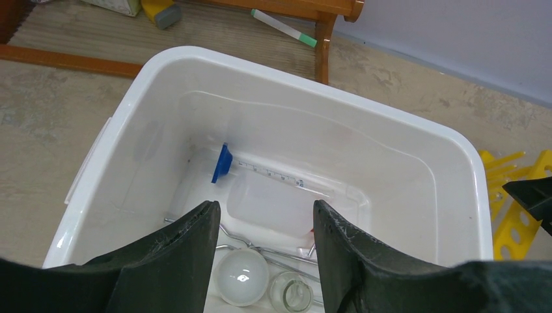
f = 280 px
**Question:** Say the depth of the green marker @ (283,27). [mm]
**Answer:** It's roughly 470 mm from the lens.

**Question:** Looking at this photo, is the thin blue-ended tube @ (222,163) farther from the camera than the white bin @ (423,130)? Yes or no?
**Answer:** yes

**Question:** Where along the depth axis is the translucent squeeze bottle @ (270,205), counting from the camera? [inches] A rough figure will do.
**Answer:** Close to 15 in.

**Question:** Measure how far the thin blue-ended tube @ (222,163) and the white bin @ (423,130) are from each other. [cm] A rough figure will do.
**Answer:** I'd say 23 cm.

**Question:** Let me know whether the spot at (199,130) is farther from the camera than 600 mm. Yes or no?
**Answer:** no

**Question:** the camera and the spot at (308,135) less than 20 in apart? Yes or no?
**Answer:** yes

